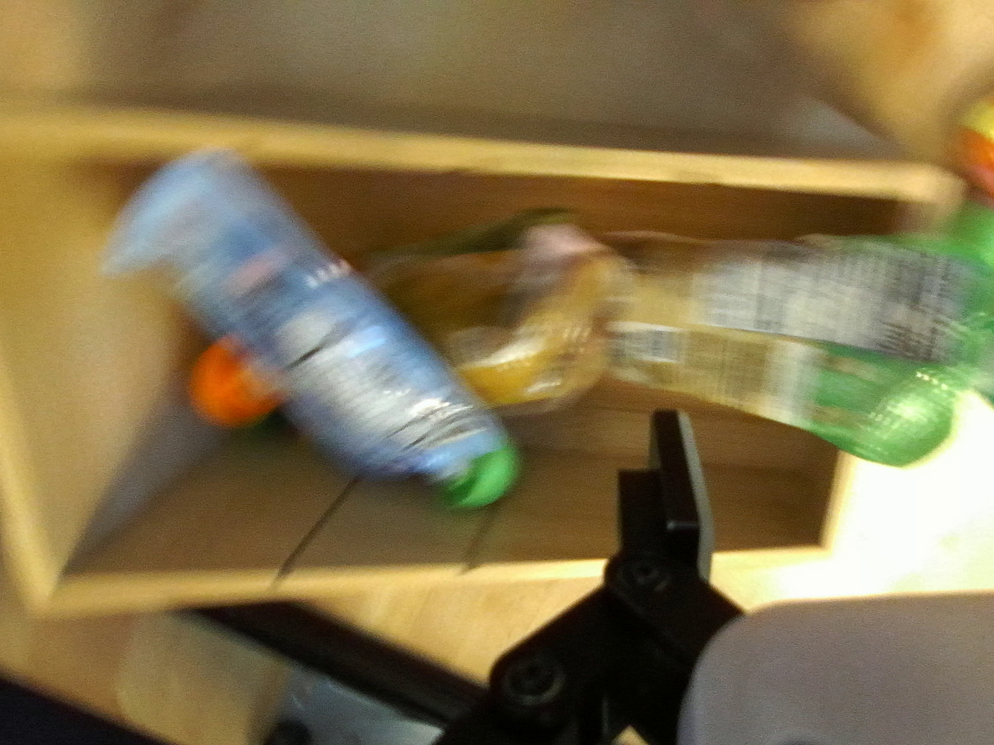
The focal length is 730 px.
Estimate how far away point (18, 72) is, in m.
0.296
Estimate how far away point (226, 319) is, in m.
0.217
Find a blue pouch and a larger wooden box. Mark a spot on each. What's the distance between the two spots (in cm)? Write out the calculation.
Blue pouch: at (315, 333), depth ≈ 21.7 cm
Larger wooden box: at (426, 149), depth ≈ 19.3 cm
Gap across the image ≈ 6.1 cm
Depth gap = 21.7 - 19.3 = 2.4 cm
Total distance = √(gap across the image² + depth gap²) = √(6.1² + 2.4²) = 6.6 cm
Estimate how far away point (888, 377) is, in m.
0.229
